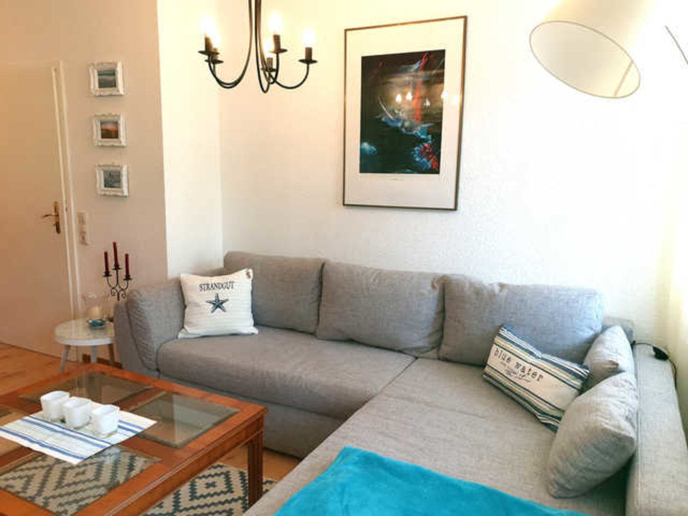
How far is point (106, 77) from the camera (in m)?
3.12
